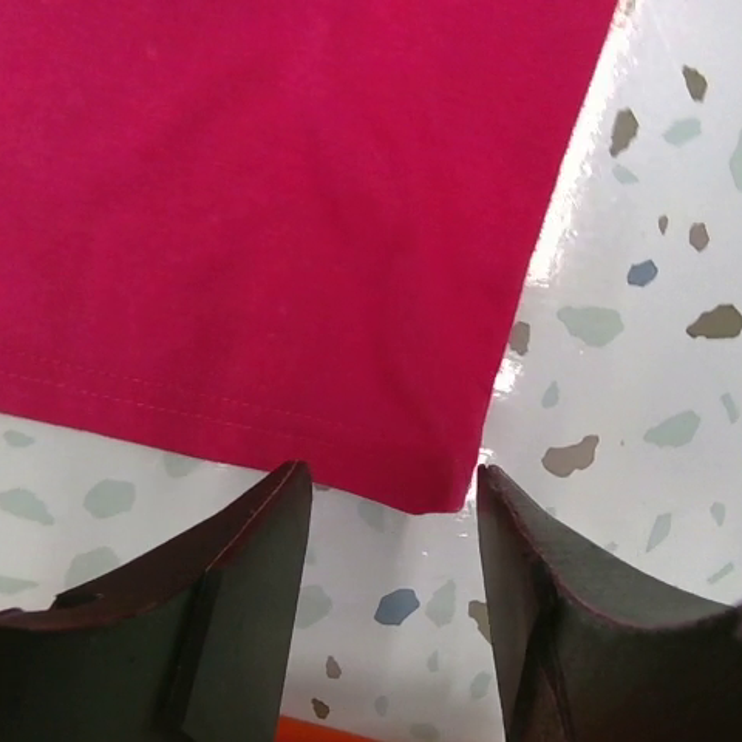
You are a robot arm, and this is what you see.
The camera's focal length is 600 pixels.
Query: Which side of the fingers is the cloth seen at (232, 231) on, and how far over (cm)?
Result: left 4.5 cm
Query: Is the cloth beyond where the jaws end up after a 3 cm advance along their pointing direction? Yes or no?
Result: yes
